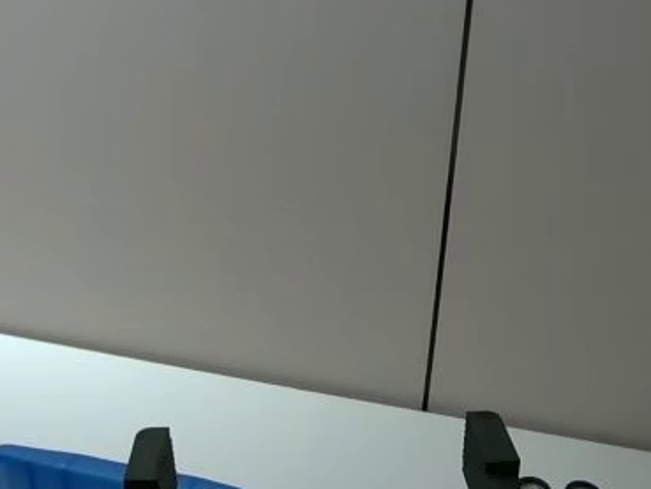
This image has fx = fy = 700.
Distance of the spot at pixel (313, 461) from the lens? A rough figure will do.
50 cm.

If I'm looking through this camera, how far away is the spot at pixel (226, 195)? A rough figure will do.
56 cm.

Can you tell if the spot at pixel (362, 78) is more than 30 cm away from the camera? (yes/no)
Yes.

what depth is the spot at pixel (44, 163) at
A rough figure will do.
60 cm.

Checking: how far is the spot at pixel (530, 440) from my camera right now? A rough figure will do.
54 cm.

